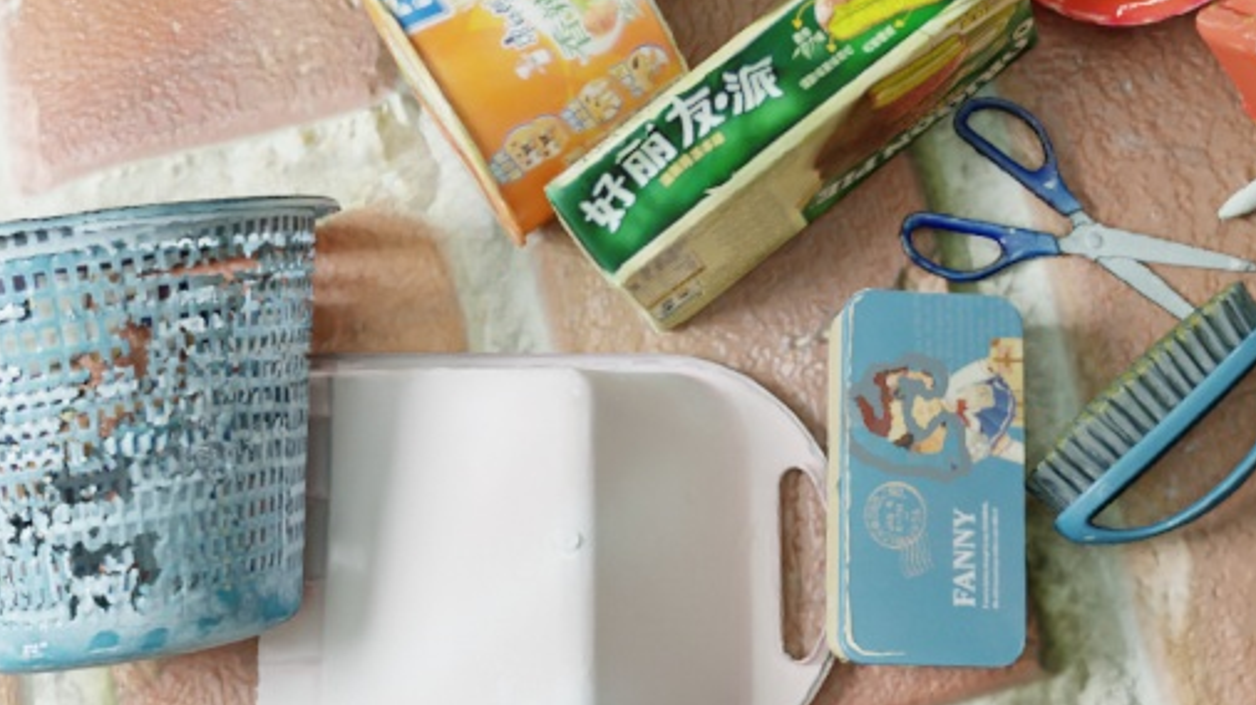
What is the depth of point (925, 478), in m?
1.009
